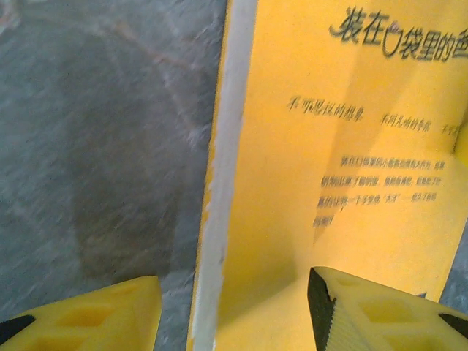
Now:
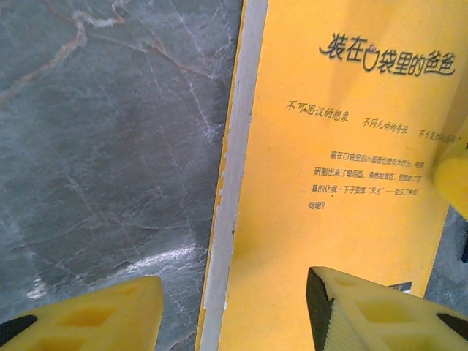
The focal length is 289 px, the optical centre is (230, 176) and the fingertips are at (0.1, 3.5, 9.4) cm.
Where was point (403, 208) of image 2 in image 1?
[420, 215]
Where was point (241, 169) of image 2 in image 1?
[231, 182]
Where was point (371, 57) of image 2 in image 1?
[393, 38]
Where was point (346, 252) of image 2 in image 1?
[356, 270]
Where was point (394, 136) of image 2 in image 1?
[414, 134]
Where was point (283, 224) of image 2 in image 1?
[283, 247]
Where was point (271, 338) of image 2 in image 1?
out of view
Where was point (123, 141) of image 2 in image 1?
[80, 152]
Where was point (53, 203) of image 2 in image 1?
out of view
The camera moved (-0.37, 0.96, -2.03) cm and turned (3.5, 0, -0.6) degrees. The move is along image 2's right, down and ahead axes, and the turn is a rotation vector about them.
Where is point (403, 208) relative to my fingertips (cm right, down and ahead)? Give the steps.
Match in image 1: (420, 215)
Lens distortion: small
With the camera's turn undone = (420, 215) rotated by (-3.5, 0, 0.6) degrees = (421, 235)
Shift in y = 235 − 208 = 27 px
Pixels from centre = 235 − 176 = 59 px
Depth = (focal length × move down − pixels from centre × move ahead) ÷ shift = (289 × 0.96 − 59 × (-2.03)) ÷ 27 = (277.44 − (-119.77)) ÷ 27 = 397.21 ÷ 27 = 14.7 cm
Right of the camera = (x − centre x) × depth ÷ focal length = (403 − 230) × 14.7 ÷ 289 = 8.8 cm
Down from the camera = (y − centre y) × depth ÷ focal length = (208 − 176) × 14.7 ÷ 289 = 1.6 cm
From the fingertips = (right, down, depth) − fingertips = (8.8, 1.6, 14.7) − (0.1, 3.5, 9.4) = (8.7, -1.9, 5.3) cm
Between the fingers? no
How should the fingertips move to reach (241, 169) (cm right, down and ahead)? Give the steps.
Match in image 1: (231, 182)
Lens distortion: small
With the camera's turn undone = (231, 182) rotated by (-3.5, 0, 0.6) degrees = (231, 200)
Shift in y = 200 − 169 = 31 px
Pixels from centre = 200 − 176 = 24 px
Depth = (focal length × move down − pixels from centre × move ahead) ÷ shift = (289 × 0.96 − 24 × (-2.03)) ÷ 31 = (277.44 − (-48.72)) ÷ 31 = 326.16 ÷ 31 = 10.5 cm
Right of the camera = (x − centre x) × depth ÷ focal length = (241 − 230) × 10.5 ÷ 289 = 0.4 cm
Down from the camera = (y − centre y) × depth ÷ focal length = (169 − 176) × 10.5 ÷ 289 = -0.3 cm
From the fingertips = (right, down, depth) − fingertips = (0.4, -0.3, 10.5) − (0.1, 3.5, 9.4) = (0.3, -3.8, 1.1) cm
Between the fingers? no
